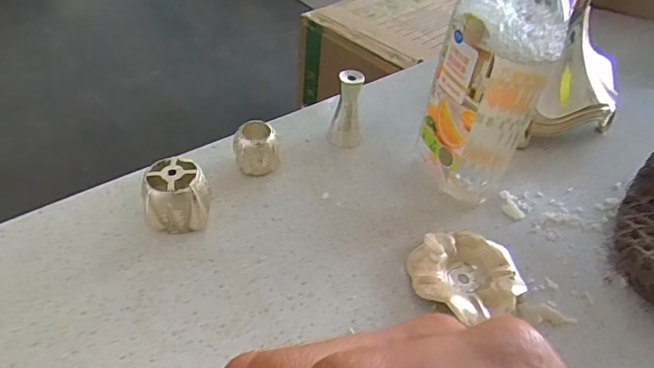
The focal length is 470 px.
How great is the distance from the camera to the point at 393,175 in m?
0.352

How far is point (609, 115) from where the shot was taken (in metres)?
0.384

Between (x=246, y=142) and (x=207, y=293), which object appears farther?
(x=246, y=142)

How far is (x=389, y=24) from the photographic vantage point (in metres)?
1.047

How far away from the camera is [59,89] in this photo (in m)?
1.958

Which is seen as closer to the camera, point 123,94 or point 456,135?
point 456,135

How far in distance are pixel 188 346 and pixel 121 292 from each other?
54 mm

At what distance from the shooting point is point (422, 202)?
0.335 meters

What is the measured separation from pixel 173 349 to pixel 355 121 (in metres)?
0.210

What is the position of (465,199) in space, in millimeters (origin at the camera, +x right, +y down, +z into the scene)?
(99, 11, 335)

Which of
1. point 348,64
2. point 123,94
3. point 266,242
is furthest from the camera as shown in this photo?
point 123,94

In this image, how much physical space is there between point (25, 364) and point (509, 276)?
267 millimetres

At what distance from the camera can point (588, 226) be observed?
327mm

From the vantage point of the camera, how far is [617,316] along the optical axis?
27.8 centimetres

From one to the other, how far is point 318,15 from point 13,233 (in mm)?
912

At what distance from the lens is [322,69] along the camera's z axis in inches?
42.15

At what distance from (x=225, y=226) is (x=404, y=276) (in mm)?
117

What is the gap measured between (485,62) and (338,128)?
134 millimetres

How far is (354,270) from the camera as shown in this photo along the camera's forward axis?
284 mm

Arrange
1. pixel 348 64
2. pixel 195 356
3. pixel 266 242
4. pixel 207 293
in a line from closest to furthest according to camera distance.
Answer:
1. pixel 195 356
2. pixel 207 293
3. pixel 266 242
4. pixel 348 64

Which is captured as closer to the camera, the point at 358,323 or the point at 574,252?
the point at 358,323

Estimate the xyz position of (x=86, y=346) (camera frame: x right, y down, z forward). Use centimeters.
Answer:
(-12.3, 8.2, 23.8)

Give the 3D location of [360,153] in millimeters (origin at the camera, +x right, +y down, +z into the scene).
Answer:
(27, -24, 371)
